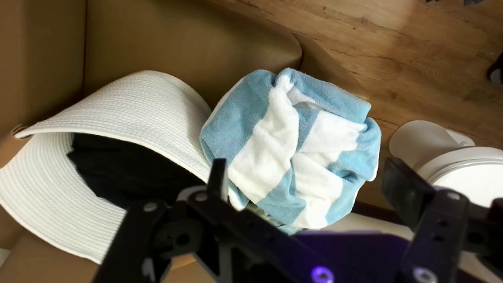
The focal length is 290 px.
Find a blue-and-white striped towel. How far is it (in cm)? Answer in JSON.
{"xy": [290, 130], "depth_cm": 53.4}
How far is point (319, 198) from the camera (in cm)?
63.1
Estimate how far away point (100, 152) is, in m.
0.707
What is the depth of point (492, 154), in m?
1.036
